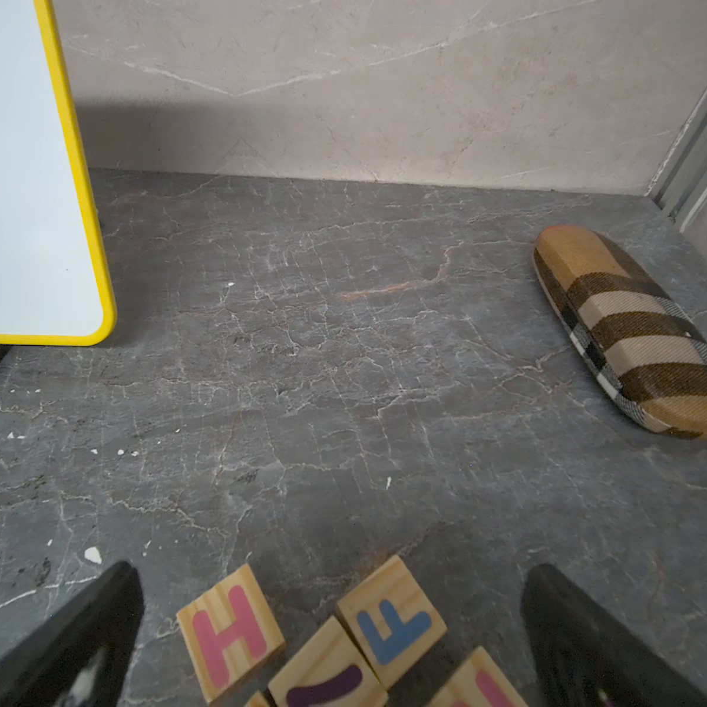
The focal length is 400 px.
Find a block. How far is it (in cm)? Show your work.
Location: (228, 624)
Edge pixels: (201, 596), (253, 669)
Span in pixels = √((253 − 201)² + (669 − 596)²) = 90 px
Physical span ≈ 3.0 cm
Distance = focal length × physical span / span in pixels = 400 × 3.0 / 90 = 13.3 cm
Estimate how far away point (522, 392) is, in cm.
23.1
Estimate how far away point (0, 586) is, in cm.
16.3
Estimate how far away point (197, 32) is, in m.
0.35
